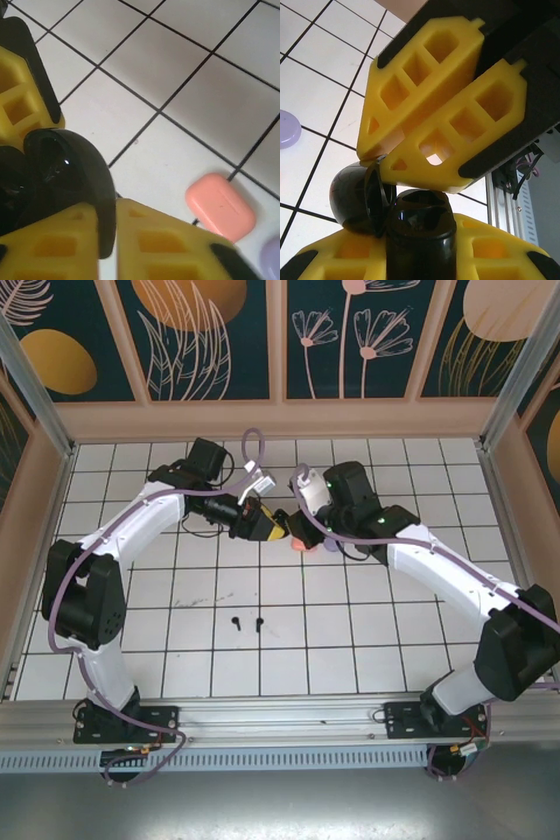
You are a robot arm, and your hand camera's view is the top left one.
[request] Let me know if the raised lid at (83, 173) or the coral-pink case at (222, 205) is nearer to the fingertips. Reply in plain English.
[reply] That's the raised lid.
